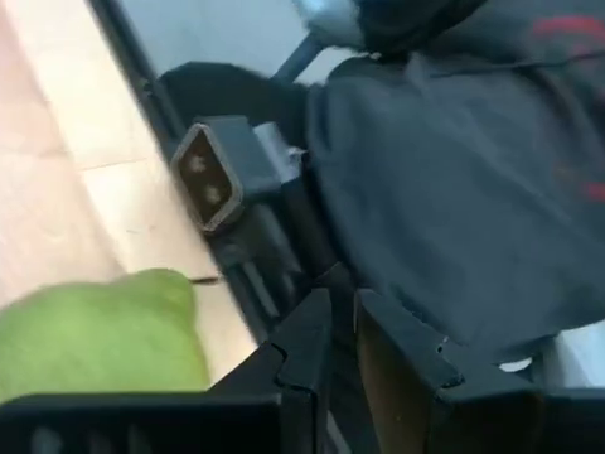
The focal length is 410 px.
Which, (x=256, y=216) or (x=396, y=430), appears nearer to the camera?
(x=396, y=430)

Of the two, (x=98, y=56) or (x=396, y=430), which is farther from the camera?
(x=98, y=56)

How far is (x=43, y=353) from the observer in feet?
0.360

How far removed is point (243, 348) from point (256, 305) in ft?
0.080

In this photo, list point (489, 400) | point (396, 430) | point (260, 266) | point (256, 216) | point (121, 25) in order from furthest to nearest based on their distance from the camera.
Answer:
1. point (121, 25)
2. point (260, 266)
3. point (256, 216)
4. point (396, 430)
5. point (489, 400)

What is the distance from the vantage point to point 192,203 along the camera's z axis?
215 millimetres

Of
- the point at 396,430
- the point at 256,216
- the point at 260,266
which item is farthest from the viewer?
the point at 260,266

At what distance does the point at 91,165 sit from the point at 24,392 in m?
0.132

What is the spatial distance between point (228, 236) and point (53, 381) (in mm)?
118

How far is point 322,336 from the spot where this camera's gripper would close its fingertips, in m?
0.033

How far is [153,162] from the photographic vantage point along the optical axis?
22.7cm

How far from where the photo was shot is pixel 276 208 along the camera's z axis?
20.4 cm

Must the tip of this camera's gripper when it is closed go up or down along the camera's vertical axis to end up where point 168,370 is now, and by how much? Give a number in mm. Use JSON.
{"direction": "down", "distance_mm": 22}

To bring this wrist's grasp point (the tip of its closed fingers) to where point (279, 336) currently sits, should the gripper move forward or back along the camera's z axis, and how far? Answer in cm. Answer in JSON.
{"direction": "back", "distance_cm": 3.3}

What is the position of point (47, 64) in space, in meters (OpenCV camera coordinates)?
(-0.137, -0.087, 0.219)

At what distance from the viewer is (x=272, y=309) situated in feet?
0.739

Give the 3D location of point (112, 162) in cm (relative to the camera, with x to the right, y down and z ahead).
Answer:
(-10.0, -3.4, 21.5)

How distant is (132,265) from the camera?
198mm

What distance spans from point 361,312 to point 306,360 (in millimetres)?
34

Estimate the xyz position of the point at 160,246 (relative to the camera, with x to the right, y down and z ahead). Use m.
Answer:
(-0.073, 0.010, 0.209)

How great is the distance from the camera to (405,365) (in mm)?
70

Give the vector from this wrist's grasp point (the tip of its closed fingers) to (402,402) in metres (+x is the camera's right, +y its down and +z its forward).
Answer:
(0.007, 0.011, -0.037)

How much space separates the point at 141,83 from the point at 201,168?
3.30 inches

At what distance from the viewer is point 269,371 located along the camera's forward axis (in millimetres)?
63

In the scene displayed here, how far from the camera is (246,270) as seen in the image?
227mm

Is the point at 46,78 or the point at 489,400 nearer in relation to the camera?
the point at 489,400

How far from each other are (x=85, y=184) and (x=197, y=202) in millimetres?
55
